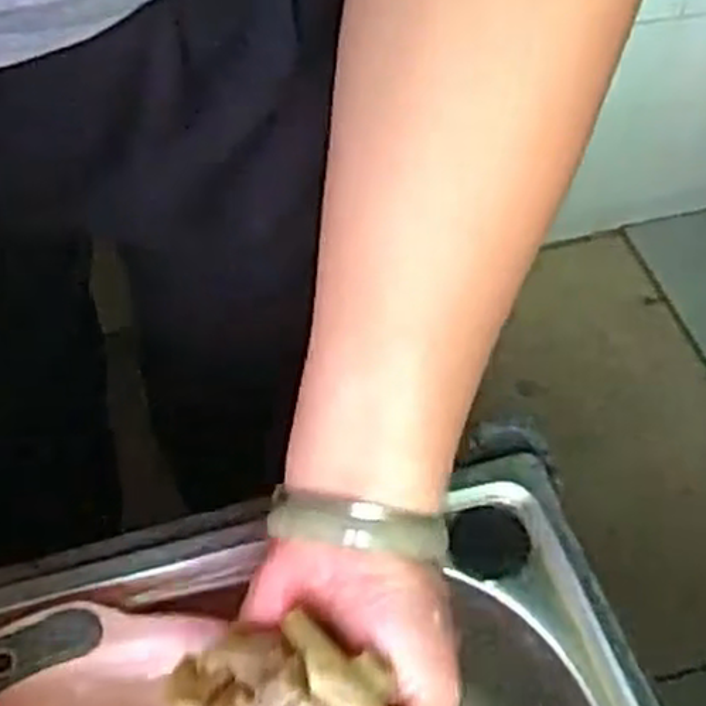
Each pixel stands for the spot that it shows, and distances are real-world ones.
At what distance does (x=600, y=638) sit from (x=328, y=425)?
0.182 meters

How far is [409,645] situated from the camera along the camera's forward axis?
0.370m

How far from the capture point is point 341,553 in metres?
0.380

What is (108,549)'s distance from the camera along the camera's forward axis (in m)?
0.489

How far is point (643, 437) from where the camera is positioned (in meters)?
1.372

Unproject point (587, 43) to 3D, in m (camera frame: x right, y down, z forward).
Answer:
(0.072, -0.095, 0.324)

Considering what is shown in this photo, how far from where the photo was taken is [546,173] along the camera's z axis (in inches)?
13.49

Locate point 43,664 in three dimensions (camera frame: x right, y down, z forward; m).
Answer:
(-0.132, 0.133, 0.420)

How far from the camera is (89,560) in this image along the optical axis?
1.578ft

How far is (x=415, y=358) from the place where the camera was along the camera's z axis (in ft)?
1.183

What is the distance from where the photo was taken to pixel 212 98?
466mm

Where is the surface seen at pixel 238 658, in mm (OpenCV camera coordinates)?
(-43, 114, 373)

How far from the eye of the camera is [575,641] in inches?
18.19
